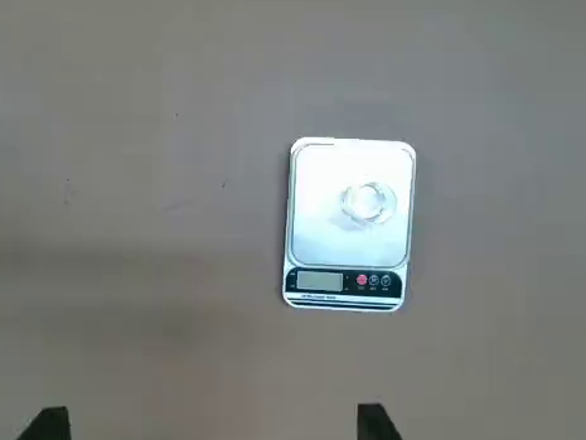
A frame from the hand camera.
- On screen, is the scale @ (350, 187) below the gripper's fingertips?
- No.
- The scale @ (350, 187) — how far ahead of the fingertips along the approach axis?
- It's 17 inches.
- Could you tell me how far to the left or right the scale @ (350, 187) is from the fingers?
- About 5 inches right.
